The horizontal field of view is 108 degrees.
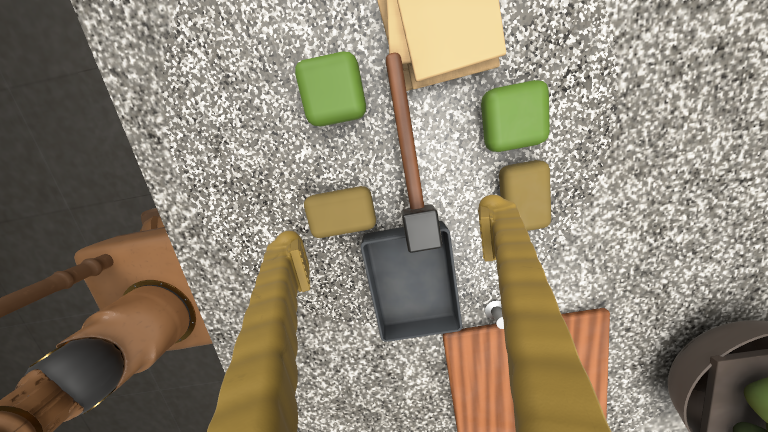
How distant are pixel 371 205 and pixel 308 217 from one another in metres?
0.107

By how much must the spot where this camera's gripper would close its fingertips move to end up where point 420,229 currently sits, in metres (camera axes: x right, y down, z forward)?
(0.047, 0.003, 0.176)

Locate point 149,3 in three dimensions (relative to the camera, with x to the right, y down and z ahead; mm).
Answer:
(-350, -317, 421)

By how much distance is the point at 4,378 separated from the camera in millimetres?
1784

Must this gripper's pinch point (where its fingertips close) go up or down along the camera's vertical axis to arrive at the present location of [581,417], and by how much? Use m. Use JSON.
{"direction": "down", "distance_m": 0.026}

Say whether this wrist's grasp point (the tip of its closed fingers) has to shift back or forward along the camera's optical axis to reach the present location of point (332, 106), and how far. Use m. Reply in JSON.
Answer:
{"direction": "forward", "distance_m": 0.182}

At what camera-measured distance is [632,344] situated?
571 millimetres

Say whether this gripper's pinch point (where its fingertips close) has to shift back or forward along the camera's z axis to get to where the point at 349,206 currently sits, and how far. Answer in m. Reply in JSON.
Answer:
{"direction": "forward", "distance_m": 0.227}

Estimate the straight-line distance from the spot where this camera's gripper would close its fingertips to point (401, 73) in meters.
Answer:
0.262

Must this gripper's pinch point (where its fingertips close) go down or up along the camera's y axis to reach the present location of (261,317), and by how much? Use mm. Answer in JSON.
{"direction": "down", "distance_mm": 28}

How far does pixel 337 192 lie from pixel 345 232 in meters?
0.069

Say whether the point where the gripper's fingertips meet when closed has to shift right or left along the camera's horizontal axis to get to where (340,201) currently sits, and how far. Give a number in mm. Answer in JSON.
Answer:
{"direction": "left", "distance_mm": 76}

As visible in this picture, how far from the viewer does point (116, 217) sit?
4.867ft

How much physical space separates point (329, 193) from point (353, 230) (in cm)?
7.3

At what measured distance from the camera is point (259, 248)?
1.725 feet

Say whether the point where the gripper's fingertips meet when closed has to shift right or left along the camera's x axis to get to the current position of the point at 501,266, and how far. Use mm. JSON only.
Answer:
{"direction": "right", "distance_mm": 48}

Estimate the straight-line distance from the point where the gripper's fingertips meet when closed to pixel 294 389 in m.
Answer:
0.140

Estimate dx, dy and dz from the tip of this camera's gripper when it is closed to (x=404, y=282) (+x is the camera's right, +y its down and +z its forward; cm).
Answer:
(3.3, 11.0, 30.2)

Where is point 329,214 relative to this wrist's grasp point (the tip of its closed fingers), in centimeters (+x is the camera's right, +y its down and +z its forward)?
(-9.5, -1.9, 23.1)

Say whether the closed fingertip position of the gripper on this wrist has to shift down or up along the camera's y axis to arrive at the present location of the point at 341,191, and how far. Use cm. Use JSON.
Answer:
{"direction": "up", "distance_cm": 5.7}
